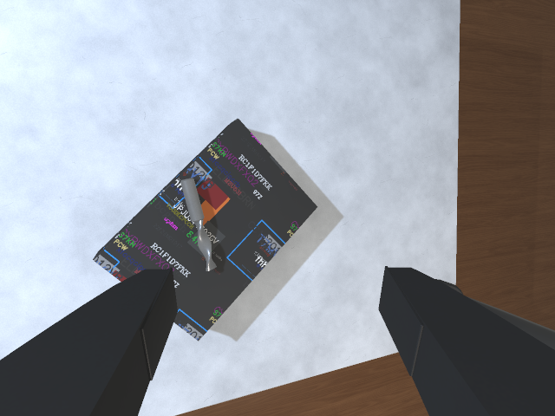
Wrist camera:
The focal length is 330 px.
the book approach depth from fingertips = 208 millimeters.
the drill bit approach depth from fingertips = 189 millimeters.
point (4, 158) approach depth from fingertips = 198 millimeters.
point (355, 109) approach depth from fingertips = 326 millimeters.
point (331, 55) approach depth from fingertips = 332 millimeters.
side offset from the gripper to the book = 37 millimeters to the left.
